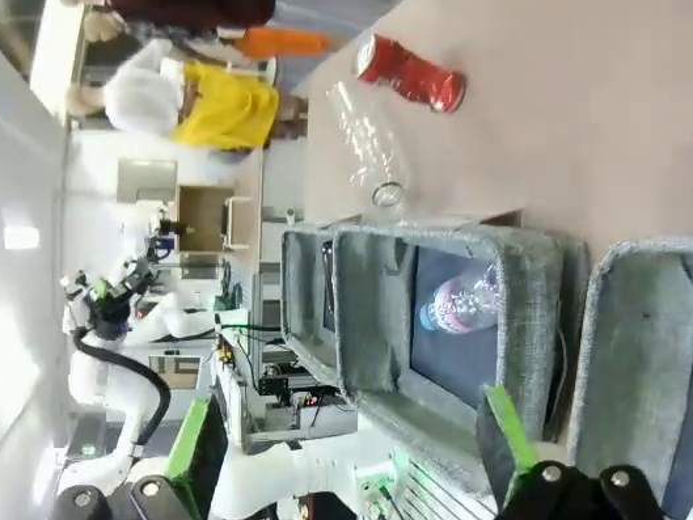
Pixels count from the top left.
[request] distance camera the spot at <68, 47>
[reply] about 4.72 m
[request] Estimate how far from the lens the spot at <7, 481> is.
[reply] about 2.61 m
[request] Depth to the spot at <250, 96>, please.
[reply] about 2.28 m
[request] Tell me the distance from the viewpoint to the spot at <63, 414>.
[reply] about 4.43 m
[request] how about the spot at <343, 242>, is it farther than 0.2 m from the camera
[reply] yes
